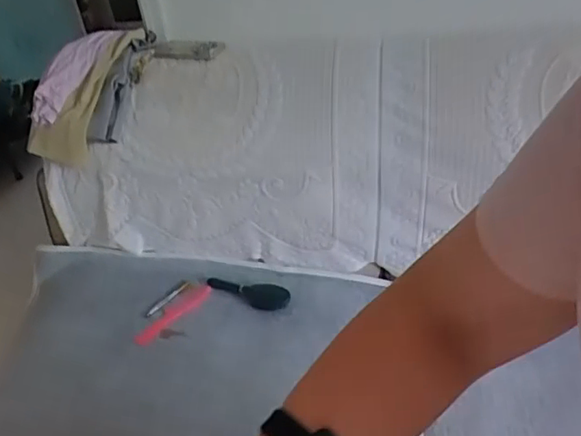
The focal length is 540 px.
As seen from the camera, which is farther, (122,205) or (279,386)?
(122,205)

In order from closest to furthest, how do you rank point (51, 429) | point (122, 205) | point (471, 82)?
point (51, 429)
point (471, 82)
point (122, 205)

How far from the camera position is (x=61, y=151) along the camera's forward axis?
1271mm

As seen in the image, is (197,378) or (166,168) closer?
(197,378)

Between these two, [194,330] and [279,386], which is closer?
[279,386]

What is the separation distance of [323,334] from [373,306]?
879mm

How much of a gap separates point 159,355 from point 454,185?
74.7cm

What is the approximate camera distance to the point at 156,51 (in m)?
1.284

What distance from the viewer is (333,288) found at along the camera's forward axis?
1.309m

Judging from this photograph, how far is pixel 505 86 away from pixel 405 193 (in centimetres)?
30.8

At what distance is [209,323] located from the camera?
1.253 meters

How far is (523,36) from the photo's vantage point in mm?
1124

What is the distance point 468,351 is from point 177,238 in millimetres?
1087

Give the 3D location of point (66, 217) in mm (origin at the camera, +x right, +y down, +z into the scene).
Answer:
(-576, -1, 1392)

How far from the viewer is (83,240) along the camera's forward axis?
141.4 cm

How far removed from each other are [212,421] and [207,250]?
418mm

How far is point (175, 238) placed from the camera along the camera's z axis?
1371 mm

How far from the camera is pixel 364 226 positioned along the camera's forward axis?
126.5cm

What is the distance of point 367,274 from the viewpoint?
1.328 m

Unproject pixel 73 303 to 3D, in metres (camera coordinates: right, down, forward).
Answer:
(-0.572, 0.225, 1.427)

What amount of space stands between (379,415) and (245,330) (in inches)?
33.65

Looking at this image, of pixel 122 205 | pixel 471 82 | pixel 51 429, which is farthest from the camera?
pixel 122 205

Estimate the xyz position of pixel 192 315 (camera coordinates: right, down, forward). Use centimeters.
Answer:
(-23.5, 23.4, 129.4)
